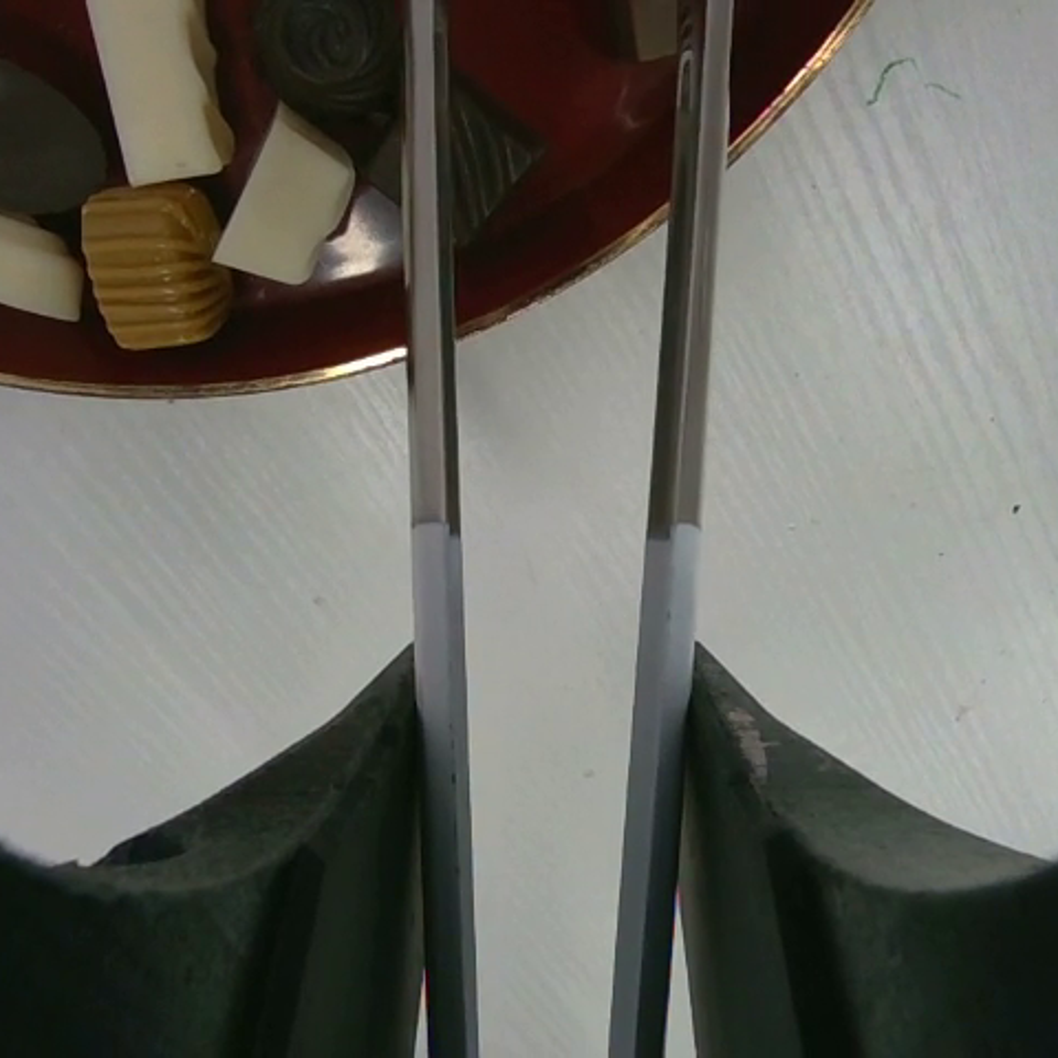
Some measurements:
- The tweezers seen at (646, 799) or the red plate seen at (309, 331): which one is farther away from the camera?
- The red plate.
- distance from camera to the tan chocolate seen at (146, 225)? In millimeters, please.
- 165 mm.
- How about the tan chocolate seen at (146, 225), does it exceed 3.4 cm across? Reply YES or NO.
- NO.
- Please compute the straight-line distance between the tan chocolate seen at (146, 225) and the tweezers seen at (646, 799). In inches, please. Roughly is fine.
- 5 in.
